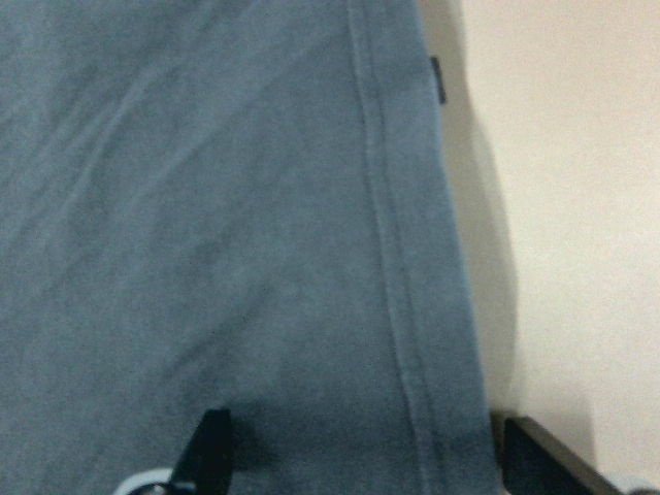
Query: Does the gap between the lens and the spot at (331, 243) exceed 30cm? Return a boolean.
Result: false
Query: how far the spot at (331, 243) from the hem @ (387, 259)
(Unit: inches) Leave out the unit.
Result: 0.7
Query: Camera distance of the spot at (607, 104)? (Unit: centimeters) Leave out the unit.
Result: 13.2
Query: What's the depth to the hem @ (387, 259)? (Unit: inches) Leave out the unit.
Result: 5.6
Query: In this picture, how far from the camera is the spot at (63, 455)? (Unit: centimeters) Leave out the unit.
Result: 15.8
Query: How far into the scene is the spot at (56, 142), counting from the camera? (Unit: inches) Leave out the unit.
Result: 6.7
